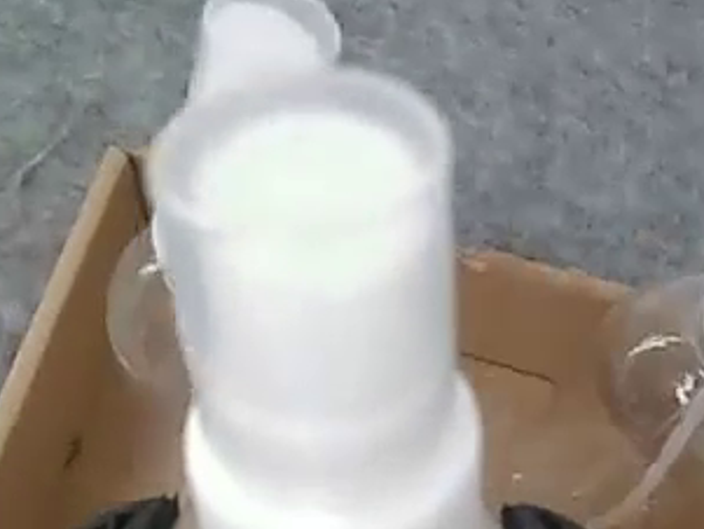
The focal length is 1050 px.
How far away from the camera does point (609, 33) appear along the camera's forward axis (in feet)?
1.146

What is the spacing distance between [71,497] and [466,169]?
0.148 metres

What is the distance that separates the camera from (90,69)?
0.319m

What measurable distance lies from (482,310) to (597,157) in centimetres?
8.9

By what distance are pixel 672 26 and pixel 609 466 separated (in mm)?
158

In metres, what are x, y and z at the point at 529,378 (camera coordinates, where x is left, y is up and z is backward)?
(-0.048, -0.031, -0.283)

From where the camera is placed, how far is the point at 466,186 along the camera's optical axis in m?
0.318

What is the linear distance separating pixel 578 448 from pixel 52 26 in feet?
0.647

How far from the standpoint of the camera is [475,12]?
348mm

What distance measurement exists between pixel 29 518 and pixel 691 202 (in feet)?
0.696

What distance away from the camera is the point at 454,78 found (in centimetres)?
33.4

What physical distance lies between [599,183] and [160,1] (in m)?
0.147

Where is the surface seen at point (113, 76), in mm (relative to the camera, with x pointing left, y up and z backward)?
(70, 55, -319)

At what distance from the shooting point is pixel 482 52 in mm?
341

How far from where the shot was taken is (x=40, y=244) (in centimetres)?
29.1

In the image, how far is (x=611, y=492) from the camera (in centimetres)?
27.0

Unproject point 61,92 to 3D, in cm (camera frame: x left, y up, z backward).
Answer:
(8.4, 4.9, -31.4)

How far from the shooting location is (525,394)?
0.923 ft
